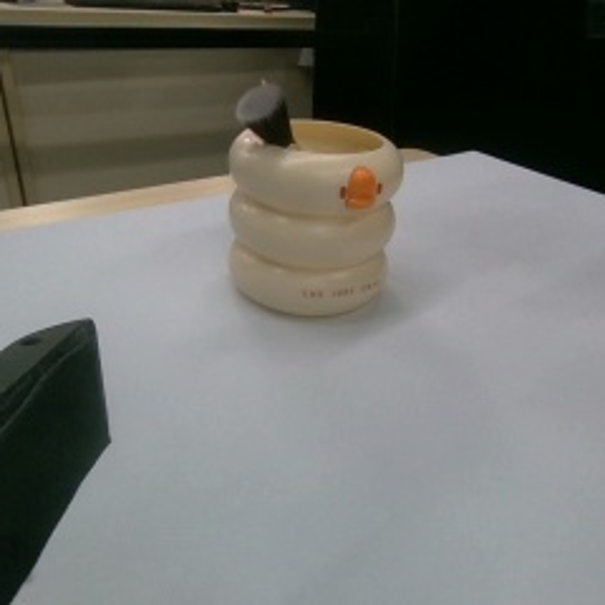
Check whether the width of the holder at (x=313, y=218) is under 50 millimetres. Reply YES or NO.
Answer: NO
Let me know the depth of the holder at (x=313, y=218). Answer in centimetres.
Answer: about 29.8 centimetres
